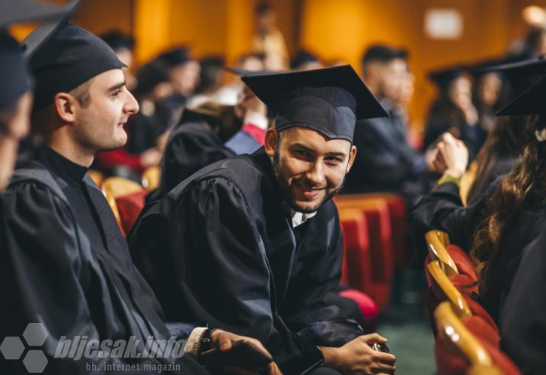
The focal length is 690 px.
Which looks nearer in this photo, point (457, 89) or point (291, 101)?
point (291, 101)

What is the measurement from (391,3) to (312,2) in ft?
4.58

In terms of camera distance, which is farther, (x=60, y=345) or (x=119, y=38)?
(x=119, y=38)

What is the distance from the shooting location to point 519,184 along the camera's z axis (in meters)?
2.05

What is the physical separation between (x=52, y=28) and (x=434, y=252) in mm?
1325

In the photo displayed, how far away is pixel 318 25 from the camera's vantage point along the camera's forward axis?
12.1 m

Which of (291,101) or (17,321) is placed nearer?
(17,321)

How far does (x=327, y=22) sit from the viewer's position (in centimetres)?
1200

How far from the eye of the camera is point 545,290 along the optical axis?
147 centimetres

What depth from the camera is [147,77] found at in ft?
23.5

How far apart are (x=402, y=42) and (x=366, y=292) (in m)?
8.97

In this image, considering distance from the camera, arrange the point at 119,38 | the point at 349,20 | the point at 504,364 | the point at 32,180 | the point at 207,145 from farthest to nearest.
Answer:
the point at 349,20, the point at 119,38, the point at 207,145, the point at 32,180, the point at 504,364

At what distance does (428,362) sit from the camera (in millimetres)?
4012

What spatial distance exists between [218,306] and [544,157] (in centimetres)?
105

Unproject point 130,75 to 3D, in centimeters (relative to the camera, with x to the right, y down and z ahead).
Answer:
(-175, -138, 854)

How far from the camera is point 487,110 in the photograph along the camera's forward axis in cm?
655

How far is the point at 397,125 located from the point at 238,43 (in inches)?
214

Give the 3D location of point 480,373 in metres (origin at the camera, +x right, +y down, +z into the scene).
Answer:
(0.39, 0.35, 1.29)

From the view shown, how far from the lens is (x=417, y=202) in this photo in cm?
287

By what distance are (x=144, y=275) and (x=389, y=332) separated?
2.82m

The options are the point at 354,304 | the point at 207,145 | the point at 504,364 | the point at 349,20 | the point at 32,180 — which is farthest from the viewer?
the point at 349,20

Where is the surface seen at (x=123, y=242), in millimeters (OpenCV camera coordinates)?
(-429, 159, 1997)

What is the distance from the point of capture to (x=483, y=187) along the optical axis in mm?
2974
